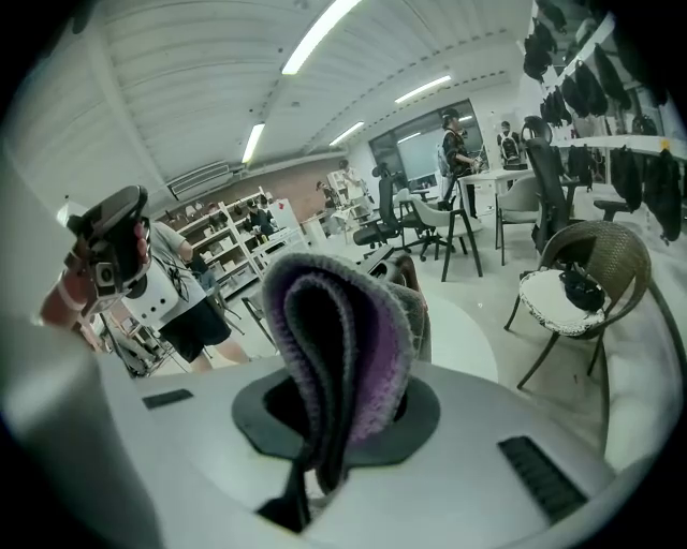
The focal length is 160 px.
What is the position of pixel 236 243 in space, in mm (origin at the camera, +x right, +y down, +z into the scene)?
(-2369, -549, 3223)

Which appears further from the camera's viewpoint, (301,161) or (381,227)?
(301,161)

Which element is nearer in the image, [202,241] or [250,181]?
[202,241]

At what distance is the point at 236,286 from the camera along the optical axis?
10.576 ft

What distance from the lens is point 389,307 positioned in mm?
65

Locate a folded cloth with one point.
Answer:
(337, 353)

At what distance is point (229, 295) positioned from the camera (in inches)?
124.22

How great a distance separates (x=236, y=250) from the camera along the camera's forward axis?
3363 mm

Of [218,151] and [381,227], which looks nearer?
[381,227]

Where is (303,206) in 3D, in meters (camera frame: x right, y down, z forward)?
(-1.187, -1.872, 4.623)

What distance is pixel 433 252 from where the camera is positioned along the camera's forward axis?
72.16 inches

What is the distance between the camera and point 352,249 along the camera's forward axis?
3080mm

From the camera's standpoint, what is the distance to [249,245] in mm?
3491

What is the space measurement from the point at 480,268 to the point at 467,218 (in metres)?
0.474

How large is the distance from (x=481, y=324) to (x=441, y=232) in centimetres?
77.8

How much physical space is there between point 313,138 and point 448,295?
4.980 m

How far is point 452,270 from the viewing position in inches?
55.50

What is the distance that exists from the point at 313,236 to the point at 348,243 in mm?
1527
